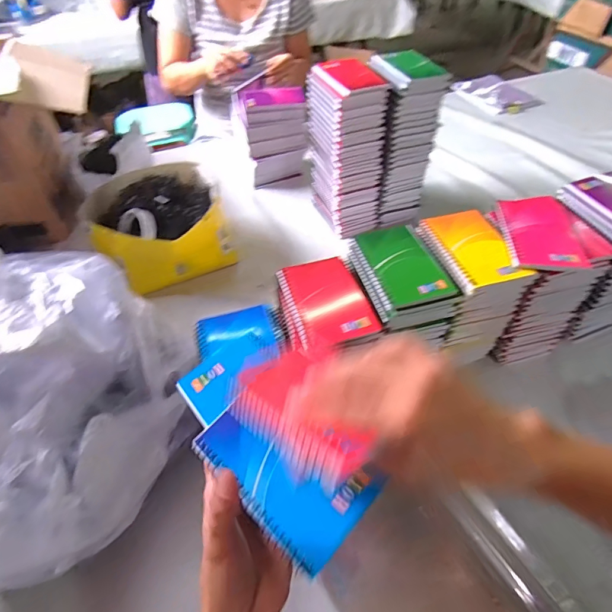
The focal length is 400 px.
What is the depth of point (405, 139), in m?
0.714
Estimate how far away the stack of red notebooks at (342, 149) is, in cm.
75.4
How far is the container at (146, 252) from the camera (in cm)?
74.4
